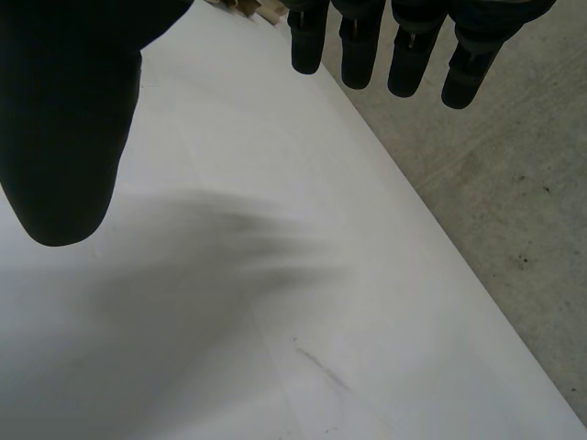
> The spot at (371, 126) or the spot at (252, 142): which one is farther away from the camera?
The spot at (371, 126).
> which is nearer, the spot at (472, 348) or the spot at (414, 198)
The spot at (472, 348).
> Is the spot at (50, 378) further back in the scene than the spot at (100, 236)? True or false?
False.
> does the spot at (259, 352) exceed 0.086 m in distance from the camera
True or false?
True.
